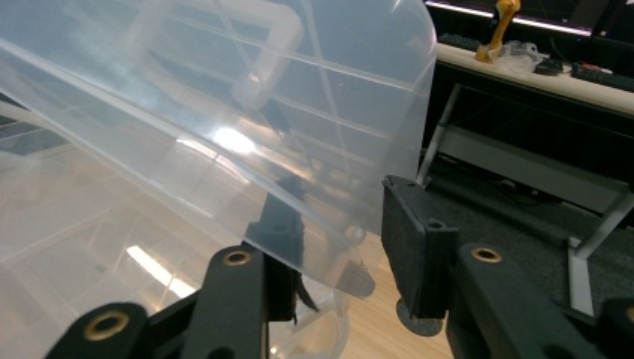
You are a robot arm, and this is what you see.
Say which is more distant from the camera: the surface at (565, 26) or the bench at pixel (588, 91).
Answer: the surface at (565, 26)
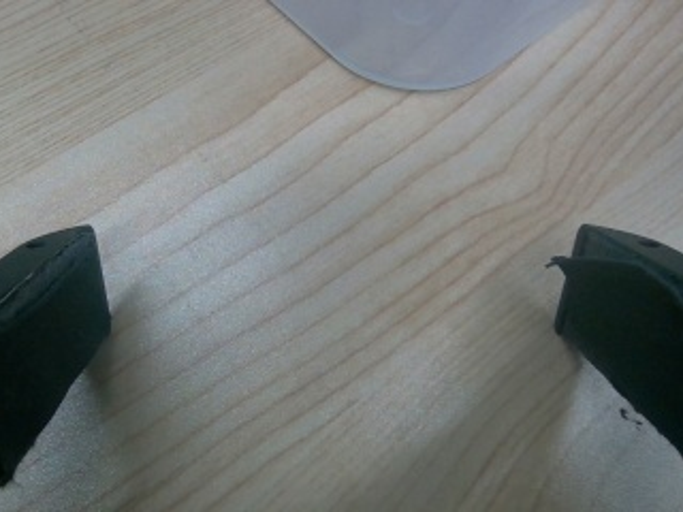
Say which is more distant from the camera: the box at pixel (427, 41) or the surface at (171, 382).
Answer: the box at pixel (427, 41)
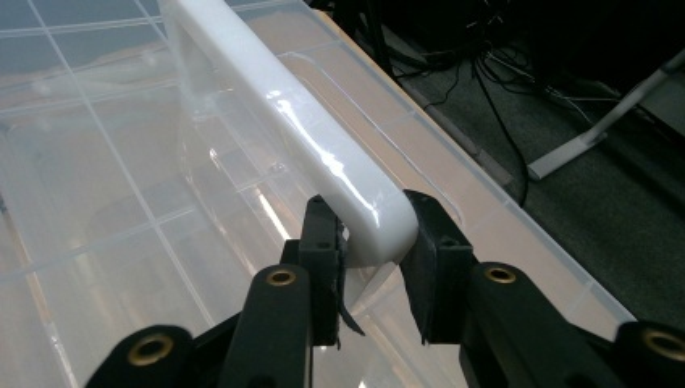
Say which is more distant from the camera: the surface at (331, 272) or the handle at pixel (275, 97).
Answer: the handle at pixel (275, 97)
